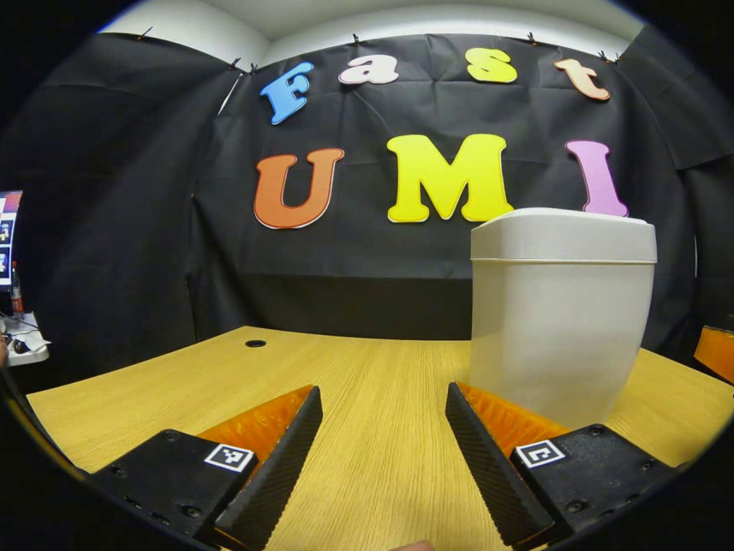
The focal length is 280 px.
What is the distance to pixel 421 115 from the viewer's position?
26.22 inches

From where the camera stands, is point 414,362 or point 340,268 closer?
point 414,362

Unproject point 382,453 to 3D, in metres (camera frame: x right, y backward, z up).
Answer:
(0.012, -0.235, -0.216)

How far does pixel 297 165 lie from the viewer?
0.774 m

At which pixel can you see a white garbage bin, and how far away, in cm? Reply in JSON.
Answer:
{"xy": [559, 312], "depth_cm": 18.6}

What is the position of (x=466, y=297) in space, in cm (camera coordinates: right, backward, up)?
(24.1, -63.3, -6.2)

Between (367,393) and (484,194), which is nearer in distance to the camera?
(367,393)

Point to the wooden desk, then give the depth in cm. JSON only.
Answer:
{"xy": [372, 389], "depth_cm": 40.1}

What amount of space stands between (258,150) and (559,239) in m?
0.935

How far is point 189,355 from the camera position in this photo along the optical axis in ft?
1.577

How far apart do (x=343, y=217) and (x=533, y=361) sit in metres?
0.634

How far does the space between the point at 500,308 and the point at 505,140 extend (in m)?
0.663

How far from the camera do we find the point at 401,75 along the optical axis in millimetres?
674

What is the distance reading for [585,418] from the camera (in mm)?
189

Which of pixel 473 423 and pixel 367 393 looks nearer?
pixel 473 423

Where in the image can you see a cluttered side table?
(16, 338)

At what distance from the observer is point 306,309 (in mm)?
757

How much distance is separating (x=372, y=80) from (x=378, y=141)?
307 mm

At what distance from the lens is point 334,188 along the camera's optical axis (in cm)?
74.4

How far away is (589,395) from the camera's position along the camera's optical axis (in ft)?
0.610
